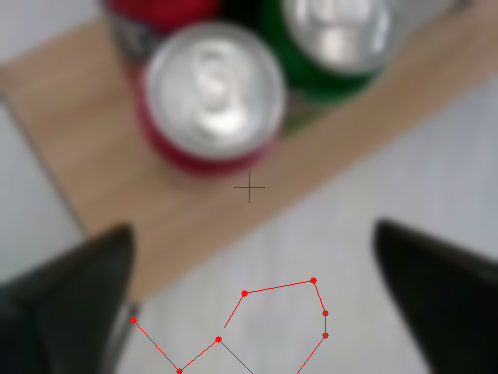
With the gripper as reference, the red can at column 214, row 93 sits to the left.
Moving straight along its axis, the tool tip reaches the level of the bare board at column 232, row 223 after 13 cm.
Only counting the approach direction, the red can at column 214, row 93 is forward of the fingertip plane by 4 cm.
